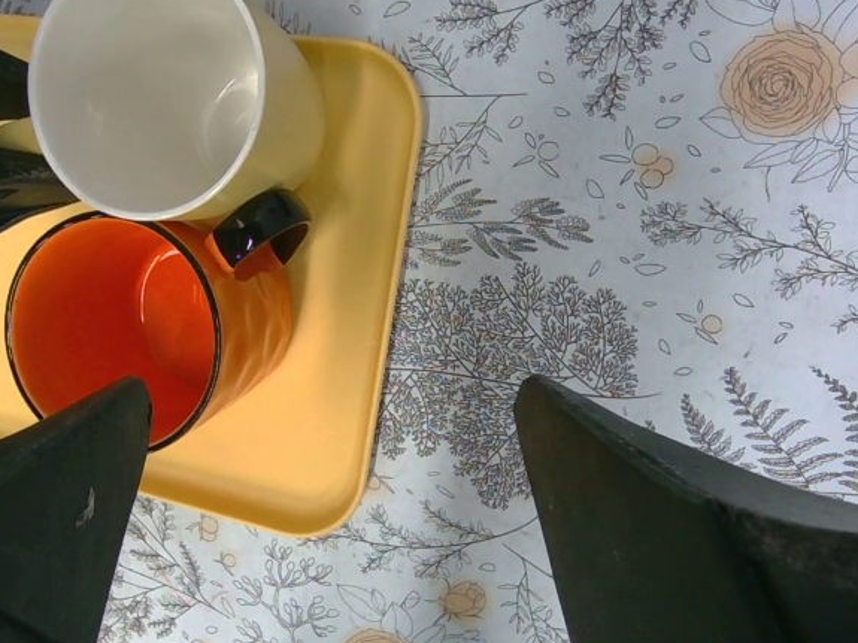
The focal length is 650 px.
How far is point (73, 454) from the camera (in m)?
0.106
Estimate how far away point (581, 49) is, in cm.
25.5
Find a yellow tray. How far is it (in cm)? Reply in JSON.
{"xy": [270, 467], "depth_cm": 31.0}
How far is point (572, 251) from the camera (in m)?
0.265
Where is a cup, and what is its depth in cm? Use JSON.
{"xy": [173, 93], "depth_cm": 25.5}
